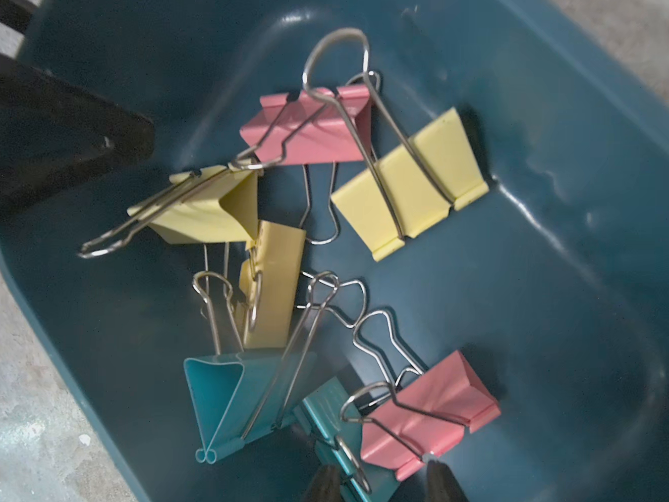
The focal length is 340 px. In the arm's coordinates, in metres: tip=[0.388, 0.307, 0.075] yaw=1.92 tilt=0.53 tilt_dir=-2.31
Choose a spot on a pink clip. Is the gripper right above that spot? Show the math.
Pink clip: at (428, 414)
Spot straight below the gripper: (407, 432)
Error right in the picture: about 0.008 m
Error up in the picture: about 0.008 m
Picture right, in the arm's axes = (cos(yaw), sin(yaw)) = (cos(1.92), sin(1.92)) = (-0.342, 0.940)
Picture up, in the arm's axes = (-sin(yaw), cos(yaw)) = (-0.940, -0.342)
Move = error right * picture right + error up * picture up = 0.008 * (-0.342, 0.940) + 0.008 * (-0.940, -0.342) = (-0.010, 0.005) m
Goal = tip + move = (0.388, 0.307) + (-0.010, 0.005) = (0.378, 0.312) m
Distance to move = sqrt((-0.010)^2 + 0.005^2) = 0.011 m
Lined up (within 0.02 m)? 0.011 < 0.02, so yes
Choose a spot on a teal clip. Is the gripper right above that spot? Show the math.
Teal clip: at (368, 493)
Spot straight below the gripper: (407, 432)
Error right in the picture: about -0.017 m
Error up in the picture: about -0.026 m
Picture right, in the arm's axes = (cos(yaw), sin(yaw)) = (cos(1.92), sin(1.92)) = (-0.342, 0.940)
Picture up, in the arm's axes = (-sin(yaw), cos(yaw)) = (-0.940, -0.342)
Move = error right * picture right + error up * picture up = -0.017 * (-0.342, 0.940) + (-0.026) * (-0.940, -0.342) = (0.030, -0.007) m
Goal = tip + move = (0.388, 0.307) + (0.030, -0.007) = (0.418, 0.300) m
Distance to move = sqrt(0.030^2 + (-0.007)^2) = 0.031 m
Lined up (within 0.02 m)? 0.031 >= 0.02, so no
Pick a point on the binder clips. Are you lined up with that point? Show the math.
Binder clips: at (273, 278)
Spot straight below the gripper: (407, 432)
Error right in the picture: about -0.058 m
Error up in the picture: about 0.053 m
Picture right, in the arm's axes = (cos(yaw), sin(yaw)) = (cos(1.92), sin(1.92)) = (-0.342, 0.940)
Picture up, in the arm's axes = (-sin(yaw), cos(yaw)) = (-0.940, -0.342)
Move = error right * picture right + error up * picture up = -0.058 * (-0.342, 0.940) + 0.053 * (-0.940, -0.342) = (-0.030, -0.073) m
Goal = tip + move = (0.388, 0.307) + (-0.030, -0.073) = (0.358, 0.234) m
Distance to move = sqrt((-0.030)^2 + (-0.073)^2) = 0.079 m
Lined up (within 0.02 m)? 0.079 >= 0.02, so no
